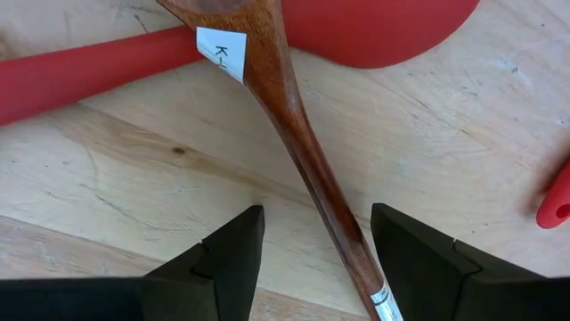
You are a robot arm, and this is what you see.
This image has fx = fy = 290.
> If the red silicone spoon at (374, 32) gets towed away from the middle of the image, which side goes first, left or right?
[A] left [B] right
B
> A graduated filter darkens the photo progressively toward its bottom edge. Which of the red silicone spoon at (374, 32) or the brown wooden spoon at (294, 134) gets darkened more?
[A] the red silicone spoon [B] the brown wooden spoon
B
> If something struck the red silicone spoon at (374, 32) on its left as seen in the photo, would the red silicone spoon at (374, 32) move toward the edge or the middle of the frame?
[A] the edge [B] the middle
A
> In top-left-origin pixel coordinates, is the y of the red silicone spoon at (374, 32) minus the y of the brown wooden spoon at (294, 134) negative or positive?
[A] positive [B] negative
B
